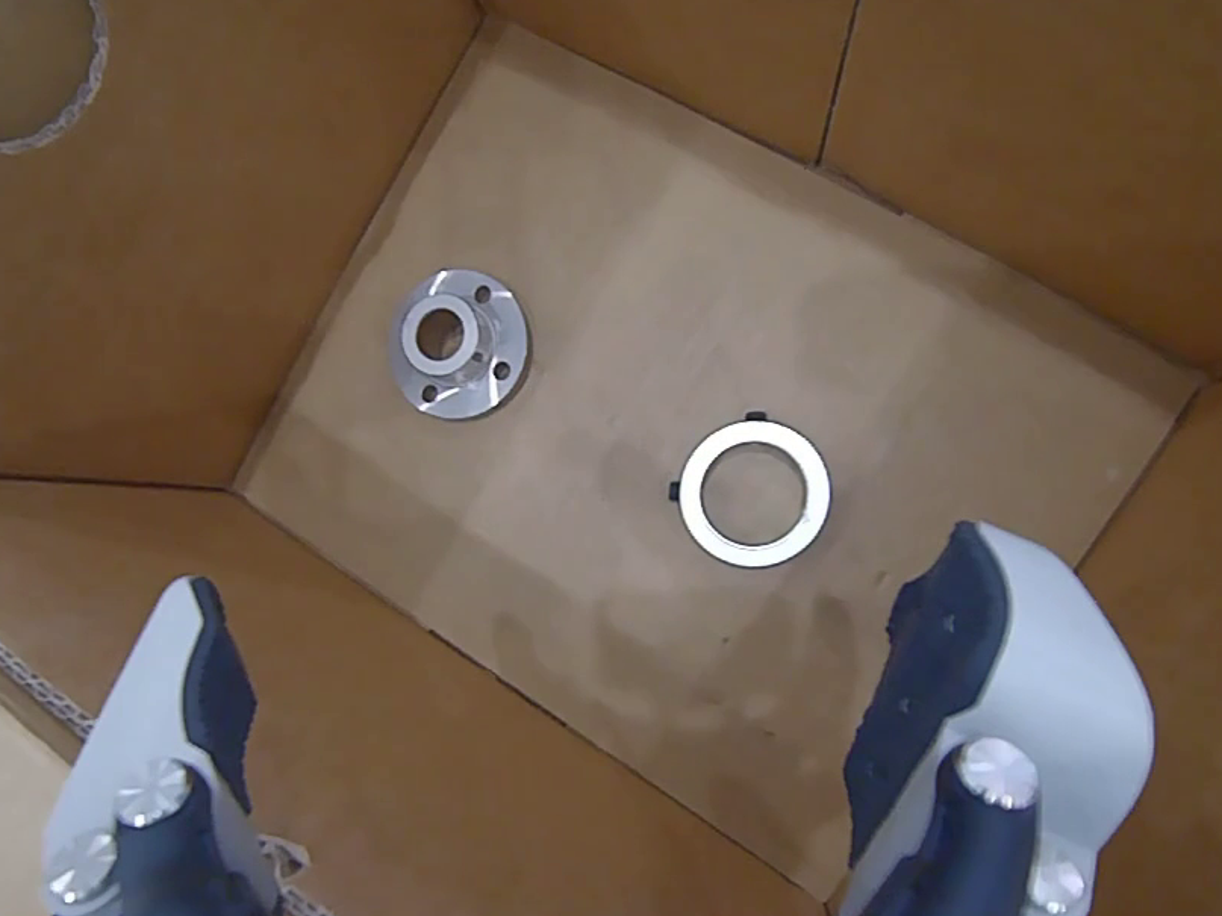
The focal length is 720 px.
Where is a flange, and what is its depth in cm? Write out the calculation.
Location: (459, 341)
Endpoints: (459, 268), (459, 418)
Apparent size = 418 - 268 = 150 px
Real size ≈ 5.7 cm
Depth = focal length × real size / apparent size = 720 × 5.7 / 150 = 27.4 cm
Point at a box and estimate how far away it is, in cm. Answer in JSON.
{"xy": [1112, 174], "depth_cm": 16.8}
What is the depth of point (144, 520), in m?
0.238
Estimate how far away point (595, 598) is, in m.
0.272
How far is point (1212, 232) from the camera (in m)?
0.164
